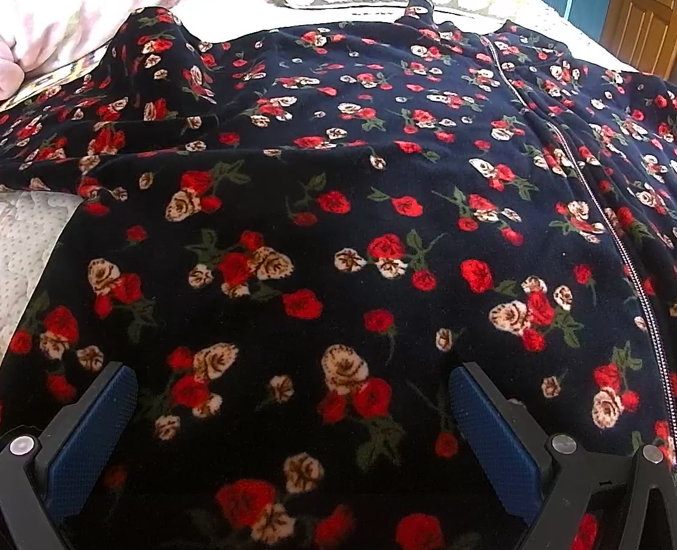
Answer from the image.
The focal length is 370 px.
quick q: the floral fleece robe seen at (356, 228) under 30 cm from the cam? yes
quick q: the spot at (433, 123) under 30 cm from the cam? yes
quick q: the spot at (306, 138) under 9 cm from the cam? no
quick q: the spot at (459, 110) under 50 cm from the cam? yes
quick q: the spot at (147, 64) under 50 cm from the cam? yes
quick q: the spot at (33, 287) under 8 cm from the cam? no
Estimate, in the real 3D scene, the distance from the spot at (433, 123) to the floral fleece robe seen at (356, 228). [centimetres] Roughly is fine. 11
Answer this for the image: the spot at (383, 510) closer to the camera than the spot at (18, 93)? yes
